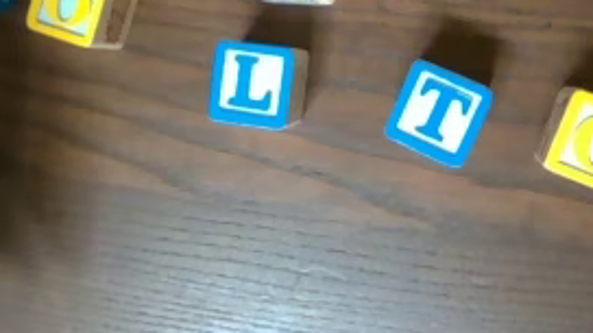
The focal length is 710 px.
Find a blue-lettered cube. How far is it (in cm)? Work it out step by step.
Position in the image: (445, 101)
Opposite edges: (398, 97), (481, 132)
Apparent span = √((481 - 398)² + (132 - 97)²) = 90 px
Real span ≈ 3.1 cm
Depth = focal length · real span / apparent span = 710 · 3.1 / 90 = 24.5 cm
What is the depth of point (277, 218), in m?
0.29
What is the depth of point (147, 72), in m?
0.30
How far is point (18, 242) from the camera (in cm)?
31.7
